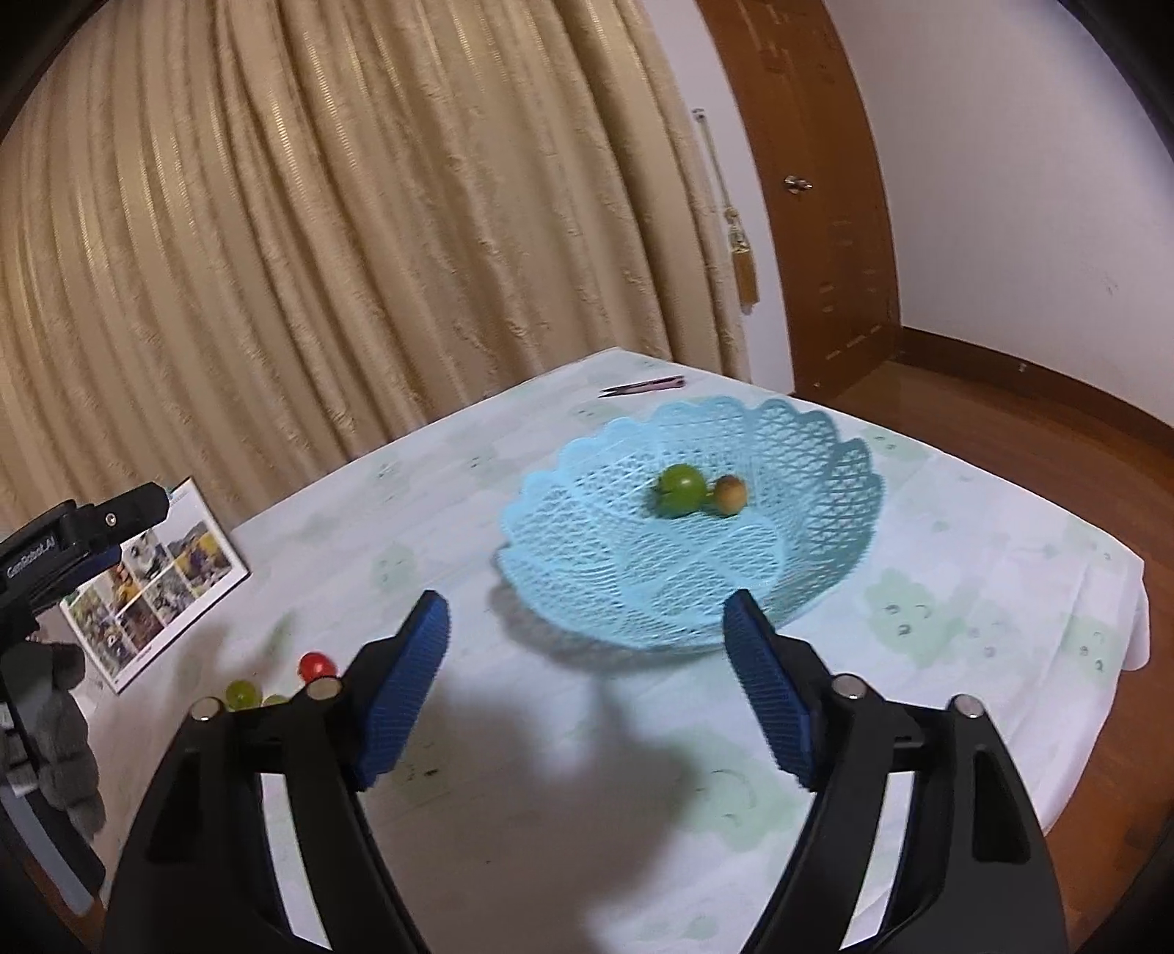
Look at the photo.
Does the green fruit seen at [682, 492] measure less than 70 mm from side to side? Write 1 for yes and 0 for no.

1

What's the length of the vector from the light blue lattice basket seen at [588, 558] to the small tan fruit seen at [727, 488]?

99 mm

